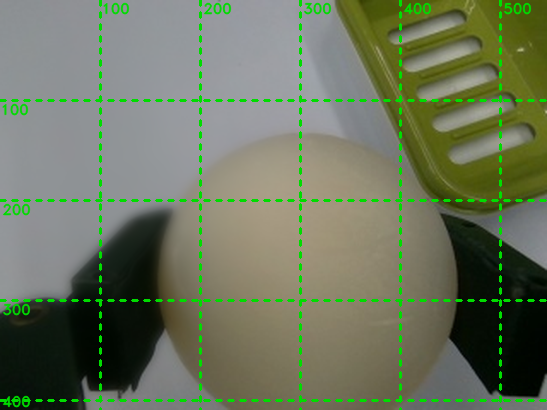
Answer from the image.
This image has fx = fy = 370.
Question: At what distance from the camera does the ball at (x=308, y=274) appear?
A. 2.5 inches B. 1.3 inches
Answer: A

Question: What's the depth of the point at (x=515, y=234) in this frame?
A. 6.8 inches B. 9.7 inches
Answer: A

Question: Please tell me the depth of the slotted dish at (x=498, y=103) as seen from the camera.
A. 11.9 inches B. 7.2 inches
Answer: B

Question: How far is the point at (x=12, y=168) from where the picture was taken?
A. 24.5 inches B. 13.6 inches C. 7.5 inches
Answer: C

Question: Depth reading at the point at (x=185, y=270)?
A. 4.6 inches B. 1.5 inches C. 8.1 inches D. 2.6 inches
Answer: D

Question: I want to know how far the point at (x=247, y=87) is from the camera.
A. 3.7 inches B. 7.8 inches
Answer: B

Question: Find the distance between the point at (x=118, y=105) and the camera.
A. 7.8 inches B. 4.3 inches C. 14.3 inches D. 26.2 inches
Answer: A

